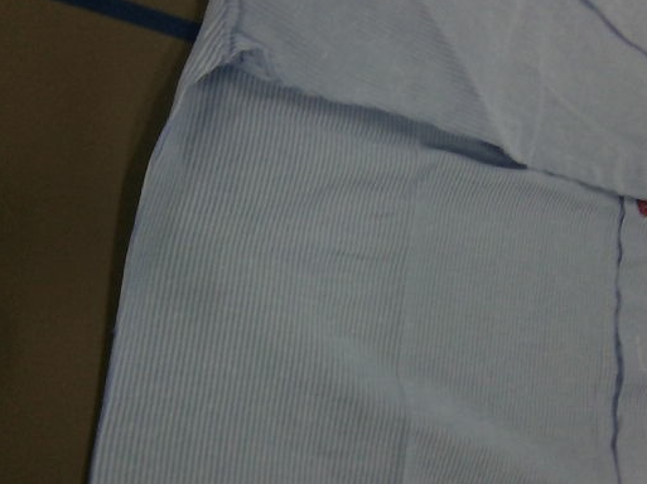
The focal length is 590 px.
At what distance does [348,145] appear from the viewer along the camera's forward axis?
275 millimetres

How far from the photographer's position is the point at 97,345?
0.748 ft

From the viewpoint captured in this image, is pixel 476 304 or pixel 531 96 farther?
pixel 531 96

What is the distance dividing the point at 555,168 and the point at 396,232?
103 millimetres

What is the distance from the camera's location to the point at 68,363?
0.224m

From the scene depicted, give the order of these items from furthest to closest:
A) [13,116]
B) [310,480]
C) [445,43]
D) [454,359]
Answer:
[445,43] → [454,359] → [310,480] → [13,116]

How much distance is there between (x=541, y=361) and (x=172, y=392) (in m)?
0.183

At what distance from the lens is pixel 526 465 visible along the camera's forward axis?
28.8 cm

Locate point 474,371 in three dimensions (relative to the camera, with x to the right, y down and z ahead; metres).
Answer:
(0.072, 0.062, 0.283)

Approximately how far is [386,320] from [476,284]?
5.2cm

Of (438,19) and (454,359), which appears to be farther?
(438,19)

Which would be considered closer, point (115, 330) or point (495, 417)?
point (115, 330)

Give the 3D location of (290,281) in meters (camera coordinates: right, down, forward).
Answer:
(-0.014, 0.018, 0.258)

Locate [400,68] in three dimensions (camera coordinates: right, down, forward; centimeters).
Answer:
(3.8, -8.5, 28.9)

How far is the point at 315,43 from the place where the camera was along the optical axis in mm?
274

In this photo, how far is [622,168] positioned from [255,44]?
218mm

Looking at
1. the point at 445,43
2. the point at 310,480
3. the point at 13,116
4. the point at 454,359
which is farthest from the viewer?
the point at 445,43

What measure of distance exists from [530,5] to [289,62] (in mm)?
151

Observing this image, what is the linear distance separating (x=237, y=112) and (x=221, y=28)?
38mm

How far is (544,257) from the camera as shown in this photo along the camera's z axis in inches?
12.15

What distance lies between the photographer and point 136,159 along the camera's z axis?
241 millimetres

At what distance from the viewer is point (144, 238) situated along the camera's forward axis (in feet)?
0.777

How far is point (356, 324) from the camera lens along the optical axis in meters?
0.267
